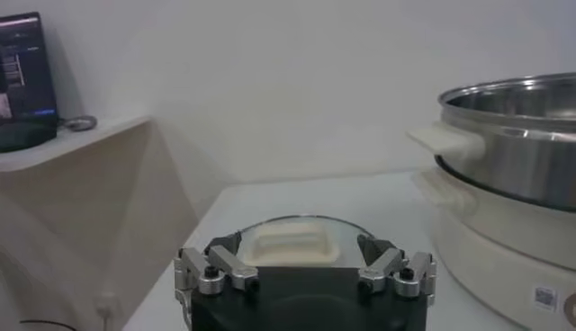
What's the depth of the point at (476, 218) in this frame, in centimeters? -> ~30.3 centimeters.
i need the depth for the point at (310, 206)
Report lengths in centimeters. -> ~60.2 centimeters.
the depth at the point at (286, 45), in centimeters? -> ~65.1 centimeters.
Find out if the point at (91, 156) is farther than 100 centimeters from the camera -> No.
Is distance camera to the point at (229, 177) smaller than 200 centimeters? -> Yes.
